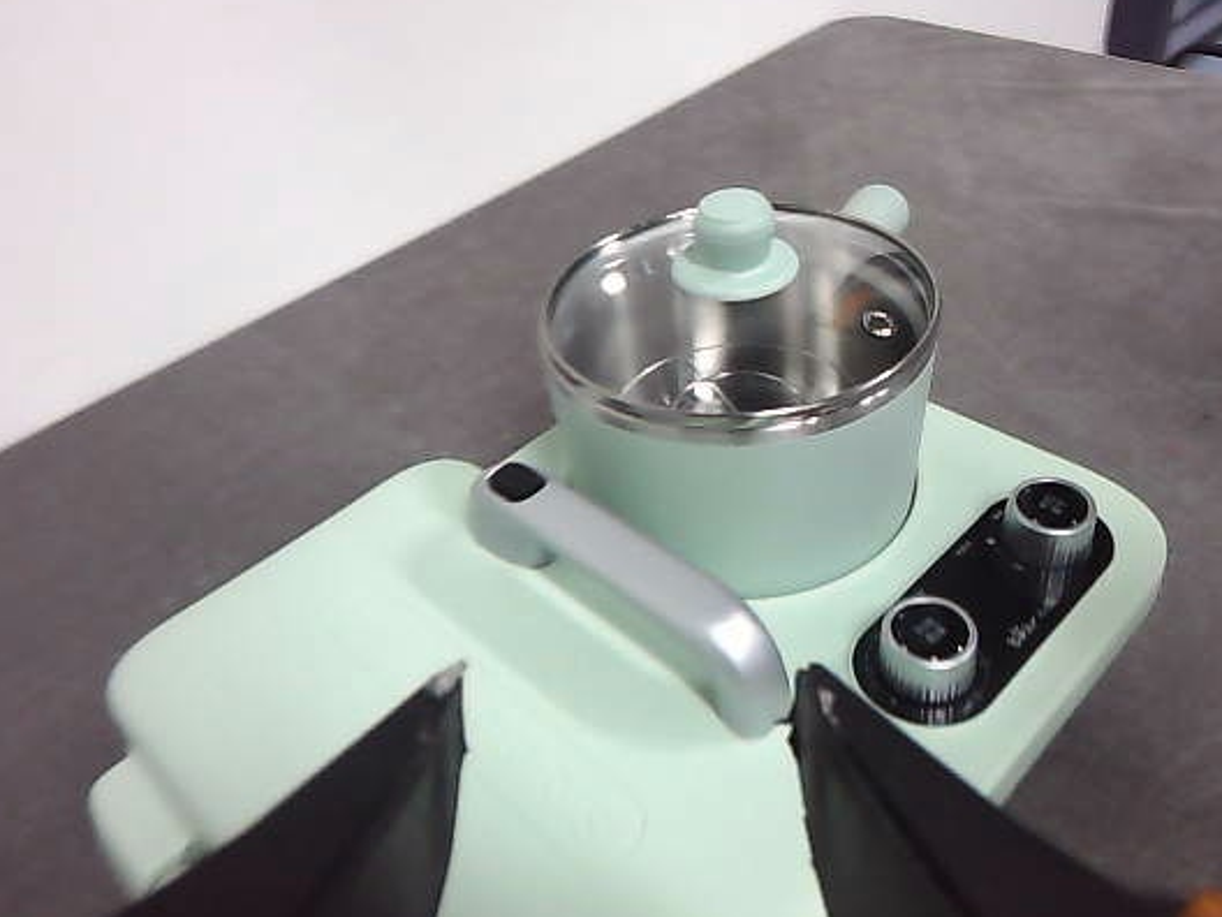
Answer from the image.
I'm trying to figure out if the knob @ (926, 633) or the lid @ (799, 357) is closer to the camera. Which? The knob
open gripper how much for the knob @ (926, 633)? 3.1 centimetres
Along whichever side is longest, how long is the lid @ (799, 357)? 15.5 centimetres
